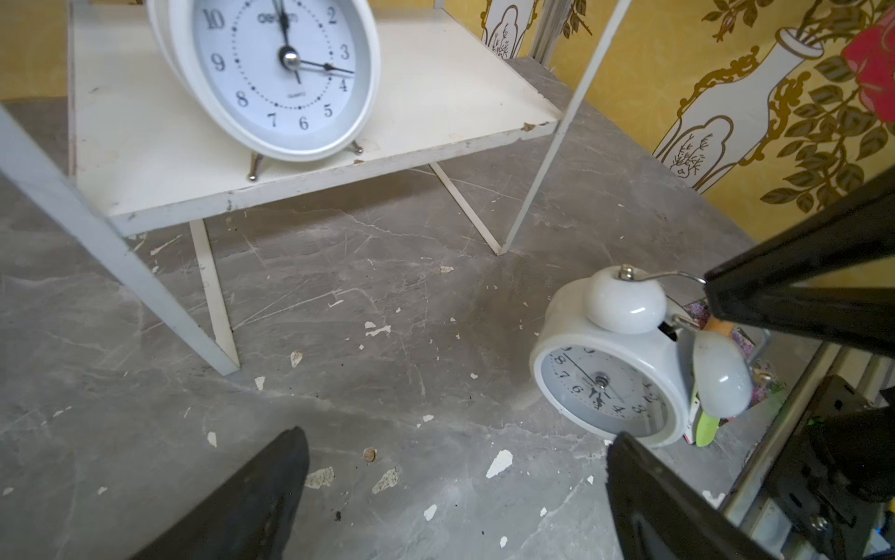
Q: How far is it, along the gripper's heading, from the fingertips to the clock near (592, 391) (inches)?
A: roughly 3.0 in
Q: left or right of the gripper, the clock near (592, 391)?
A: right
